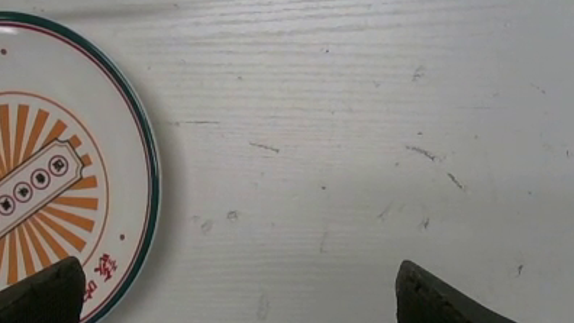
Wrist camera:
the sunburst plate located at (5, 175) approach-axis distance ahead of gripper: 5.1 in
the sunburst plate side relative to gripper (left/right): left
